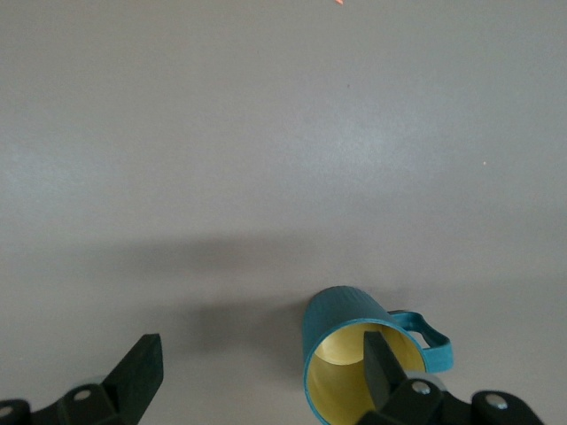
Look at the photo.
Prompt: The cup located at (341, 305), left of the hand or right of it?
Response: right

